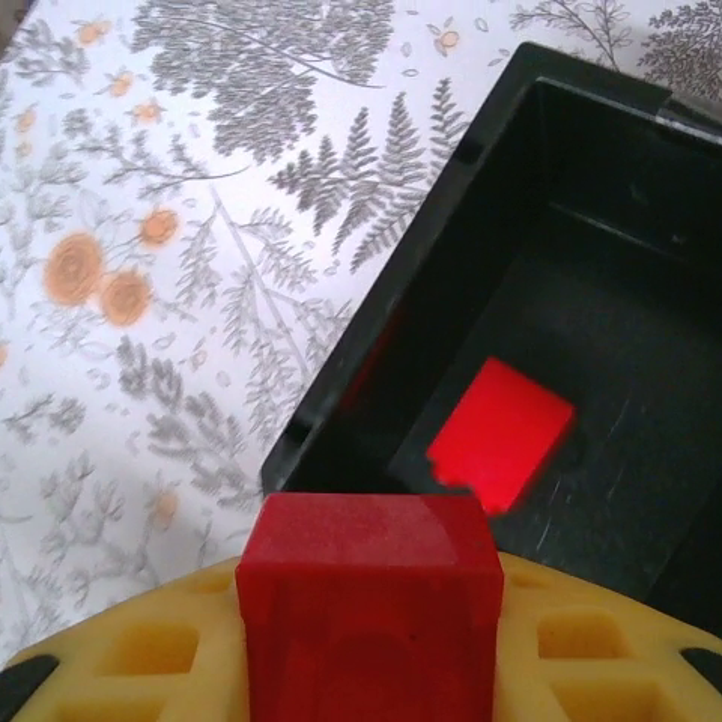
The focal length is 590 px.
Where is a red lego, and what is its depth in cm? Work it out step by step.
Location: (370, 594)
Endpoints: (241, 607), (500, 607)
Span in pixels = 500 - 241 = 259 px
True span ≈ 2.9 cm
Distance = focal length * true span / span in pixels = 590 * 2.9 / 259 = 6.6 cm
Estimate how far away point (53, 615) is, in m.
0.276
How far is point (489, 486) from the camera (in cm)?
18.4
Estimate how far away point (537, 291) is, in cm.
22.1
